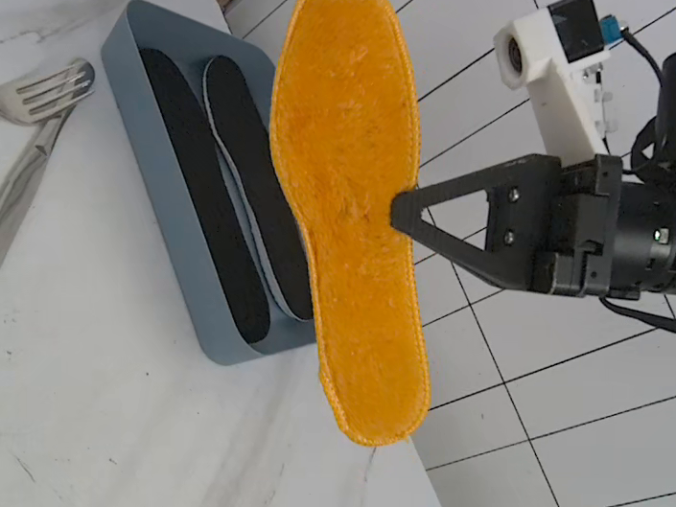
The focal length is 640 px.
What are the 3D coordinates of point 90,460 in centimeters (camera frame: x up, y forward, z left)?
(-11.0, 34.9, 14.0)

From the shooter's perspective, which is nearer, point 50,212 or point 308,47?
point 308,47

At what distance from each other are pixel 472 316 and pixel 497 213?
1.136 feet

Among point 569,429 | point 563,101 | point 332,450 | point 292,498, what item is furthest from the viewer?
point 569,429

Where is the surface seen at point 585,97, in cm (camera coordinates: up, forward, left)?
(6.8, 32.2, -11.7)

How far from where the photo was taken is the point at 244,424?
46.2cm

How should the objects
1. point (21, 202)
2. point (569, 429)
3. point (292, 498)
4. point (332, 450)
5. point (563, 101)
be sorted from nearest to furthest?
1. point (563, 101)
2. point (21, 202)
3. point (292, 498)
4. point (332, 450)
5. point (569, 429)

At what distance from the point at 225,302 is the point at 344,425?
0.448ft

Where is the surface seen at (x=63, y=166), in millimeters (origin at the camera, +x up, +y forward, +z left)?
(52, 420, 180)

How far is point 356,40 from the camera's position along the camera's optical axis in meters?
0.336

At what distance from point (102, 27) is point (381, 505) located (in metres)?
0.439

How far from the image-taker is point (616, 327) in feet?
1.952

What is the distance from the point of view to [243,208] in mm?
547

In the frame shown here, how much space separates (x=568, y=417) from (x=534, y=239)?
0.363 metres

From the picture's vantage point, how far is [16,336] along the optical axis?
1.127 feet

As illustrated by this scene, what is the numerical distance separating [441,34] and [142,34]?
274 mm

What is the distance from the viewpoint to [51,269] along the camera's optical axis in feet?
1.249

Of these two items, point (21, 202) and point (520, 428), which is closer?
point (21, 202)

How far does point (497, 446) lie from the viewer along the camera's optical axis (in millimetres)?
654

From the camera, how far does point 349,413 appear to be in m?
0.333

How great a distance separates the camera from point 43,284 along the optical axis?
372 mm

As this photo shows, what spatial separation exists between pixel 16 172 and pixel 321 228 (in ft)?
0.648

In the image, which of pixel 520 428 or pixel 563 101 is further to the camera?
pixel 520 428
